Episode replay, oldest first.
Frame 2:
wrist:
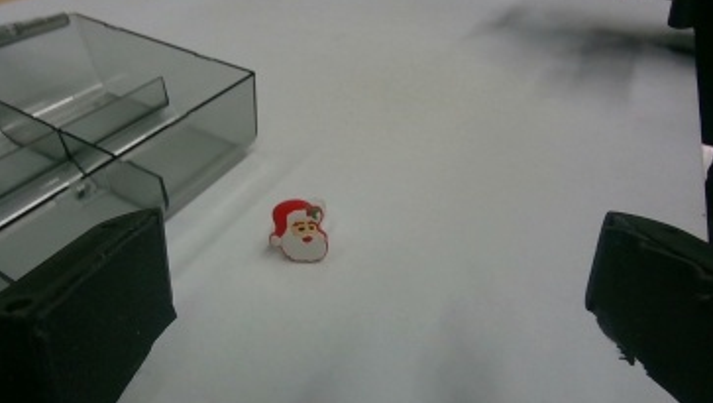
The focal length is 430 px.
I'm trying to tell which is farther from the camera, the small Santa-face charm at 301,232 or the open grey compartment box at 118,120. I think the open grey compartment box.
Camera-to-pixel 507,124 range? Pixel 507,124 sits about 27 centimetres away.
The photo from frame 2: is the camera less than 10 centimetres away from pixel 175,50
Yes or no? No.
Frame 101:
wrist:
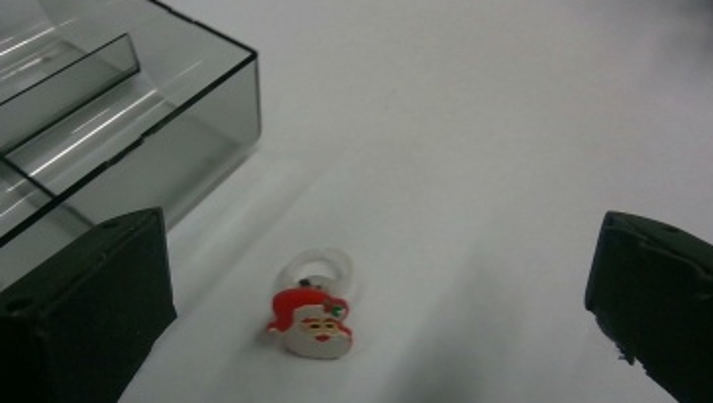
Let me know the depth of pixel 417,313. Somewhere near 13 centimetres.
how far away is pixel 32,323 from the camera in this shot Somewhere near 5 centimetres.
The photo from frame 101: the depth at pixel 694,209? It's about 17 centimetres away.
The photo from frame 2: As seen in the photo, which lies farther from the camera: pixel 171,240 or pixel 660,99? Pixel 660,99, I'd say.
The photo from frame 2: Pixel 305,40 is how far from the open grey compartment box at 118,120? ~17 centimetres
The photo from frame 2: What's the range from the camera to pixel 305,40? 33 centimetres or so.
